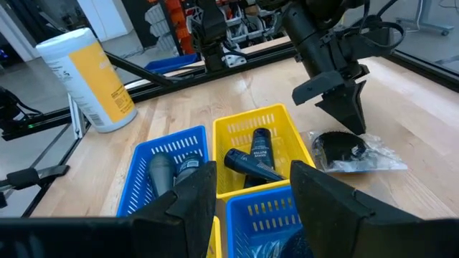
Please say if the blue tray near column 263, row 221 is on the left or right of the tool.
(A) left
(B) right
Answer:
(B)
Does the extended centerline of the gripper come within 30 millimetres of the yellow tray near column 234, row 126?
(A) Yes
(B) No
Answer:
(B)
Along the approach axis only, how far from the fingertips to the blue tray near column 263, row 221?
(A) 71 millimetres
(B) 48 millimetres
(C) 103 millimetres
Answer:
(C)
How big a vertical shift, in the gripper's own frame, aims the gripper at the blue tray near column 263, row 221?
(A) 124 millimetres up
(B) 124 millimetres down
Answer:
(B)
Given the gripper's current pointing direction, how far ahead of the fingertips is the yellow tray near column 234, row 126?
(A) 126 millimetres
(B) 351 millimetres
(C) 250 millimetres
(D) 177 millimetres
Answer:
(C)
